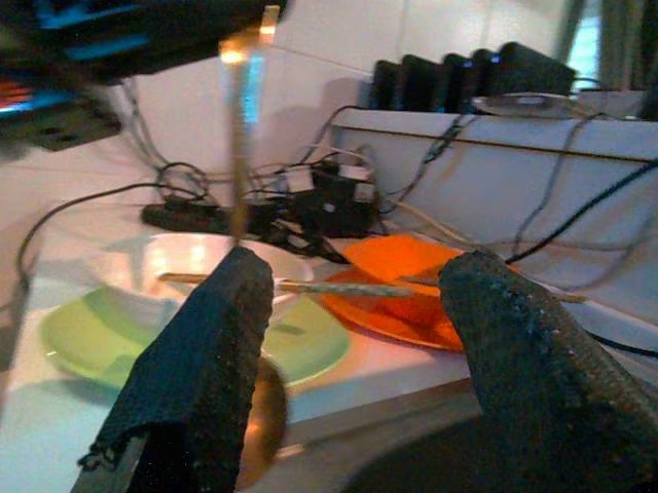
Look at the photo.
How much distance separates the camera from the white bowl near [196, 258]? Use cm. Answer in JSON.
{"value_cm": 38.2}
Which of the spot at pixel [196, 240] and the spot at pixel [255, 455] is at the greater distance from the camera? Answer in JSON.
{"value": "spot at pixel [196, 240]"}
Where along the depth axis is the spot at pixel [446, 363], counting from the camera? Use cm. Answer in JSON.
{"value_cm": 36.8}
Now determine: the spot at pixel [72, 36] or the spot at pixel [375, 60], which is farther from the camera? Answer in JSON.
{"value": "spot at pixel [375, 60]"}
